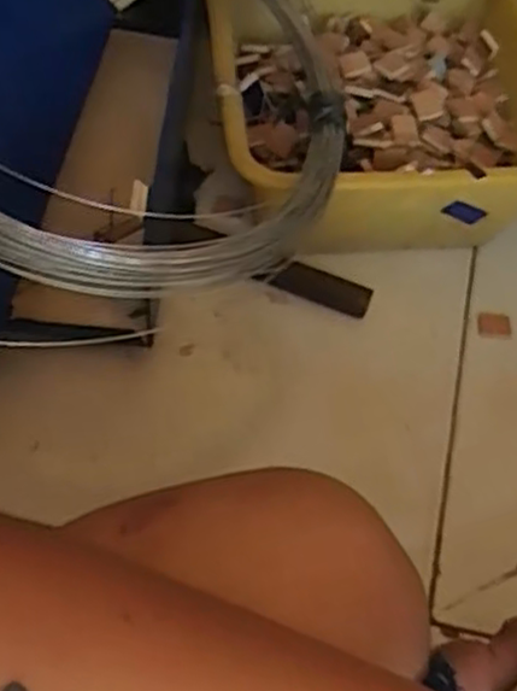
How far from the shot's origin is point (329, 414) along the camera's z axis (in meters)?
0.61

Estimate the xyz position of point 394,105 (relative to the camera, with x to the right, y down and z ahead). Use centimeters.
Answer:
(10.7, -18.8, 65.2)

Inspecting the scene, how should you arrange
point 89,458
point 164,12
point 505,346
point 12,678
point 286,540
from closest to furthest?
1. point 12,678
2. point 286,540
3. point 89,458
4. point 505,346
5. point 164,12

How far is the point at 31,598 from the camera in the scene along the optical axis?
272 mm

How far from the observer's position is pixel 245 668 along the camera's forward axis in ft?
0.90

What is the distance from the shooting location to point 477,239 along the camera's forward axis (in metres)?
0.70

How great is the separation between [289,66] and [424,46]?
0.12m

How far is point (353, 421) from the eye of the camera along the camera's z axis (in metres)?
0.60

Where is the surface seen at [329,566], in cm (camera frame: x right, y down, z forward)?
(2.9, 9.0, 34.4)

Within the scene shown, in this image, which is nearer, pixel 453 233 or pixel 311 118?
pixel 311 118

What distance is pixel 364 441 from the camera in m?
0.60

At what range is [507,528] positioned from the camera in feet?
1.84

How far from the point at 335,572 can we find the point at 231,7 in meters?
0.52

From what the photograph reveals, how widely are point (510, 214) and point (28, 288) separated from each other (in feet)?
1.23

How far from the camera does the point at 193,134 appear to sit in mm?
764

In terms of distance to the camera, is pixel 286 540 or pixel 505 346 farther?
pixel 505 346

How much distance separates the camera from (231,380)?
62.4 cm

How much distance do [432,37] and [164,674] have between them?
612mm

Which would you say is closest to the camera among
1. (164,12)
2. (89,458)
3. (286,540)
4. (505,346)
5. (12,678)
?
(12,678)

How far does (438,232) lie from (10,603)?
48.9 centimetres

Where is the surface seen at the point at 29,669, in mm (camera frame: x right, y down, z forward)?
(-70, 100, 265)

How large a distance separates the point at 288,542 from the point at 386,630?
5.6 centimetres

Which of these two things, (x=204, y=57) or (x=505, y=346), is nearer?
(x=505, y=346)
